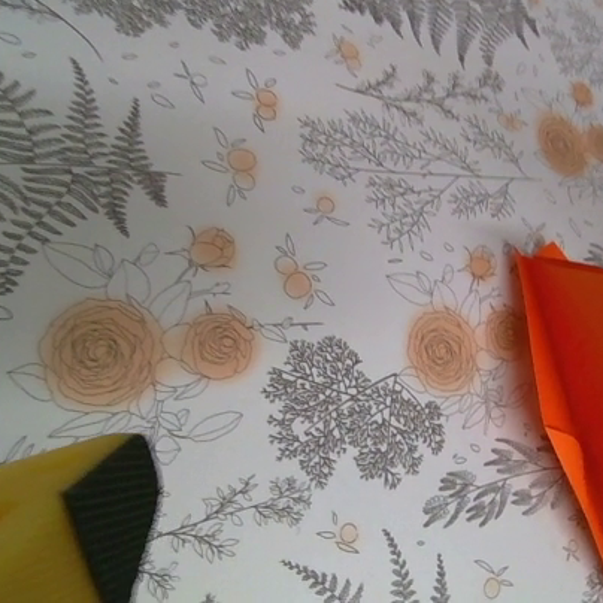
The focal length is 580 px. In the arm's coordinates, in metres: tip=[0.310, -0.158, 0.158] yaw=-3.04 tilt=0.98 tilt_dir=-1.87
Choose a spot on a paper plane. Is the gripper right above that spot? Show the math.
Paper plane: pixel (585, 364)
Spot straight below the gripper: (197, 484)
Offset right in the picture ≈ 0.170 m
Offset up in the picture ≈ 0.053 m
Picture right, in the arm's axes = (cos(yaw), sin(yaw)) = (cos(-3.04), sin(-3.04)) = (-0.995, -0.101)
Picture up, in the arm's axes = (-sin(yaw), cos(yaw)) = (0.101, -0.995)
Move = offset right * picture right + offset up * picture up = 0.170 * (-0.995, -0.101) + 0.053 * (0.101, -0.995) = (-0.164, -0.070) m
Target = tip + move = (0.310, -0.158) + (-0.164, -0.070) = (0.146, -0.228) m
Length of the move = sqrt((-0.164)^2 + (-0.070)^2) = 0.178 m
Lined up (within 0.02 m)? 0.178 >= 0.02, so no
